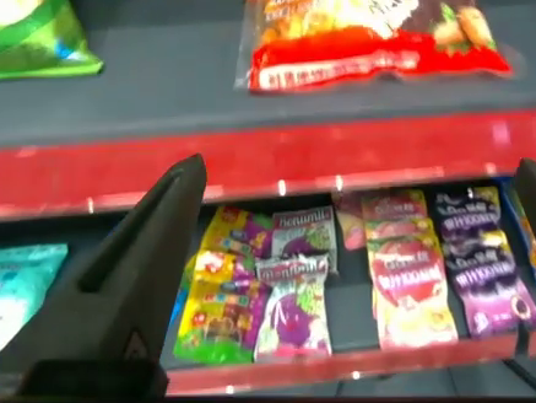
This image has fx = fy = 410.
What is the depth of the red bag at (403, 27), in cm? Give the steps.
Physical size ≈ 16.7 cm
Edge pixels: (243, 27), (490, 27)
Apparent size = 490 − 243 = 247 px
Distance = focal length × physical size / apparent size = 410 × 16.7 / 247 = 27.7 cm
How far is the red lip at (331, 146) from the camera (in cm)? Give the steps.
Physical size ≈ 3.9 cm
Edge pixels: (330, 124), (335, 187)
Apparent size = √((335 − 330)² + (187 − 124)²) = 63 px
Distance = focal length × physical size / apparent size = 410 × 3.9 / 63 = 25.4 cm
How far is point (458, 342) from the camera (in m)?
0.577
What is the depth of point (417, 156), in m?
0.253
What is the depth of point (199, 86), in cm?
27.7
